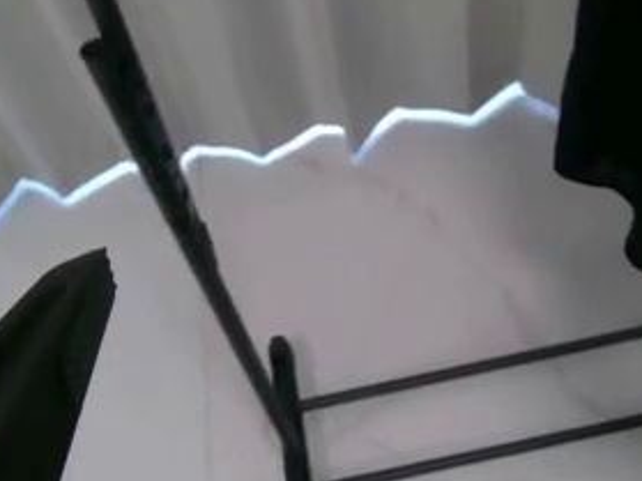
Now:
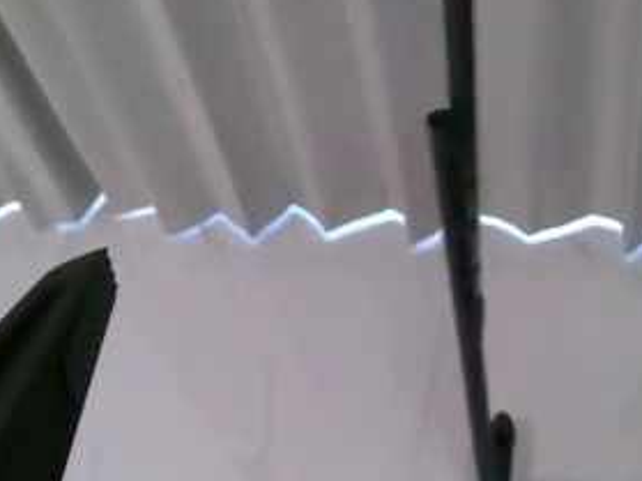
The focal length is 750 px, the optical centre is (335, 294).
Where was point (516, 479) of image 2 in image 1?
[303, 394]
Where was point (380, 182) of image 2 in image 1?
[106, 136]
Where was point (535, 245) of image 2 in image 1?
[269, 164]
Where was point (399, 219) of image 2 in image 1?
[133, 169]
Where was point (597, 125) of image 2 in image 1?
[297, 39]
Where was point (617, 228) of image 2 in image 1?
[340, 133]
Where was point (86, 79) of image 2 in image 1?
out of view
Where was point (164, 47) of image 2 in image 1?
out of view
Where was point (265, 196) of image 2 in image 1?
out of view
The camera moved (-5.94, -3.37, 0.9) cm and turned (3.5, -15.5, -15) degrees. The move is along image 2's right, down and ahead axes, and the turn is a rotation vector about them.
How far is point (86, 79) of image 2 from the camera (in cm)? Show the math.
Match in image 1: out of view, so can't triangulate
Depth ≈ 142.8 cm
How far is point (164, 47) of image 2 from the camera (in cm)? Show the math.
Match in image 1: out of view, so can't triangulate
Depth ≈ 132.9 cm
